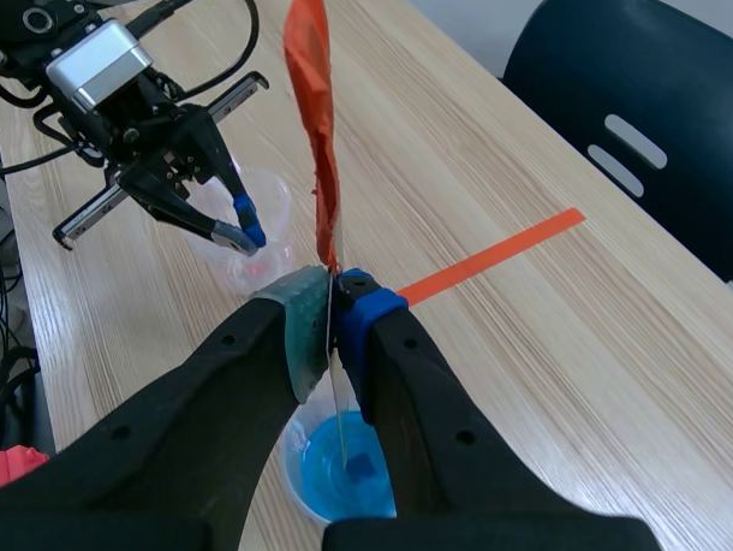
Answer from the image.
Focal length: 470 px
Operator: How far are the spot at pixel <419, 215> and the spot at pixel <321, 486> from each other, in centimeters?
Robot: 27.8 centimeters
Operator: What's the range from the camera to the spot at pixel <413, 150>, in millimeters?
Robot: 544 millimeters
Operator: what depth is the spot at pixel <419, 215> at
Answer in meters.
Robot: 0.493 meters
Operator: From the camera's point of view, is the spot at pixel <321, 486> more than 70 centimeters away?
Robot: no
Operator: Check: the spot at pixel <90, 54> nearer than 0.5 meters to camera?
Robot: yes
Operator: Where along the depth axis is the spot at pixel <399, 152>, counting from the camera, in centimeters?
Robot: 54.3 centimeters
